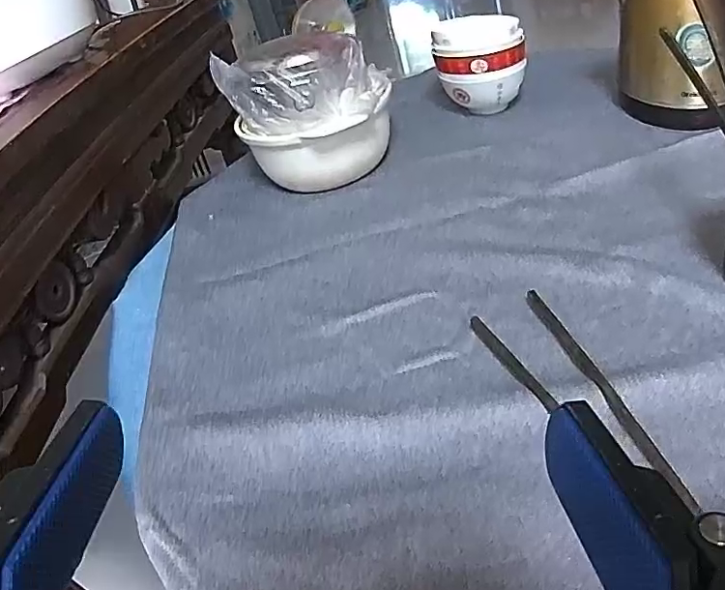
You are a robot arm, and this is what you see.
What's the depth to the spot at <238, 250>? The camera is 589 millimeters from the spot at <238, 250>.
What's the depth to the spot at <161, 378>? The camera is 460 millimeters from the spot at <161, 378>.
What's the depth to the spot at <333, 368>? The camera is 435 millimeters from the spot at <333, 368>.
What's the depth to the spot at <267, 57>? The camera is 581 millimeters from the spot at <267, 57>.
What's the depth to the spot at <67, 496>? The camera is 86 millimeters from the spot at <67, 496>.
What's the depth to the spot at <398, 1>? The camera is 3902 millimeters from the spot at <398, 1>.
